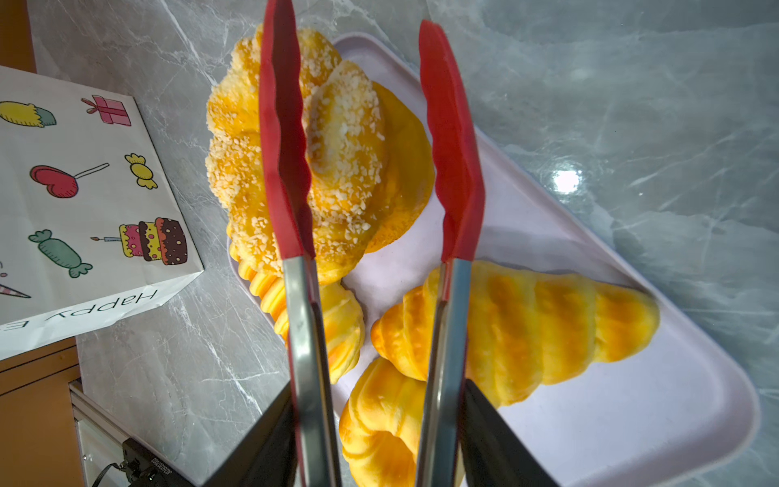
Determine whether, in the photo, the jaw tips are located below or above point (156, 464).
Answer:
Above
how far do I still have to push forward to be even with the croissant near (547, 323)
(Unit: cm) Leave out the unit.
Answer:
3.7
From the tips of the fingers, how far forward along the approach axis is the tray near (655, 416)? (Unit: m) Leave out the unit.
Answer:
0.030
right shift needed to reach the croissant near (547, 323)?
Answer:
Yep
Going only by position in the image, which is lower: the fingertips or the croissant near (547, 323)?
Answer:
The fingertips
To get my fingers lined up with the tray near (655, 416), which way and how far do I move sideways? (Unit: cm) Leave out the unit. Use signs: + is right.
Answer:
14.8
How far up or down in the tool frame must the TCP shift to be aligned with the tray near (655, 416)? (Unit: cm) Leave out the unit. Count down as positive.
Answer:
5.9
